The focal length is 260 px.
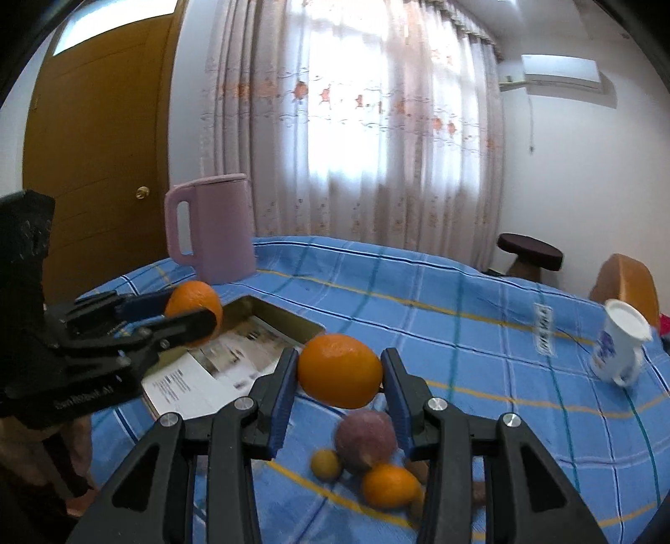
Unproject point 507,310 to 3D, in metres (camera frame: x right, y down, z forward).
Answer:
(0.268, 0.036, 0.343)

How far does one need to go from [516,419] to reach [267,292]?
0.427m

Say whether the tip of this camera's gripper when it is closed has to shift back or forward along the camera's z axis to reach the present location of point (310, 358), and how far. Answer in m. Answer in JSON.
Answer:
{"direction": "back", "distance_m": 0.021}

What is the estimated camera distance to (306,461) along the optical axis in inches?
6.94

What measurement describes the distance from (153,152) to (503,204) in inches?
105.65

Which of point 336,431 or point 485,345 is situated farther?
point 485,345

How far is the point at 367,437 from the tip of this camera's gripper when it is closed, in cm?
7.5

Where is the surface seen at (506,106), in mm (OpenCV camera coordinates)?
(1606, -1738, 1579)

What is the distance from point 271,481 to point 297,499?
0.026 metres

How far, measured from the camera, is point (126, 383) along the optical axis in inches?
2.98

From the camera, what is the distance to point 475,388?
0.242 meters

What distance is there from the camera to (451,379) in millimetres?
259

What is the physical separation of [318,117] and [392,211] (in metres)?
0.671

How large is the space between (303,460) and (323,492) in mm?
35

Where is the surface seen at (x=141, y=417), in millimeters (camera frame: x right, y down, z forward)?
(-207, 136, 186)

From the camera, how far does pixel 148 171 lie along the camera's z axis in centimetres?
79.6

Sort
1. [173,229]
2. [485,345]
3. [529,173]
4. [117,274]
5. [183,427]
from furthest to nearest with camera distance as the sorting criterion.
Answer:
[529,173] > [117,274] > [173,229] > [485,345] > [183,427]

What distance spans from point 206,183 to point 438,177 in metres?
1.572

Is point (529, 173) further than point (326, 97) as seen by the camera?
Yes

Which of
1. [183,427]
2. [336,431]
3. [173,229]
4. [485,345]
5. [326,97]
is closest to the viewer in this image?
[183,427]

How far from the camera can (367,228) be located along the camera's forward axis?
1414 mm

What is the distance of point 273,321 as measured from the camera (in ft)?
1.105

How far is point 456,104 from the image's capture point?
4.553 feet

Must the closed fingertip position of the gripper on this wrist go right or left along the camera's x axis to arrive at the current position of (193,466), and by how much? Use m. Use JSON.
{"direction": "left", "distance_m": 0.049}

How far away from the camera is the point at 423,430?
0.225ft

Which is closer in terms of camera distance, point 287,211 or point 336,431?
point 336,431

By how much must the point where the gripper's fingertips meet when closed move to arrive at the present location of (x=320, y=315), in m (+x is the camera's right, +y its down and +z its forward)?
(-0.028, 0.004, 0.258)
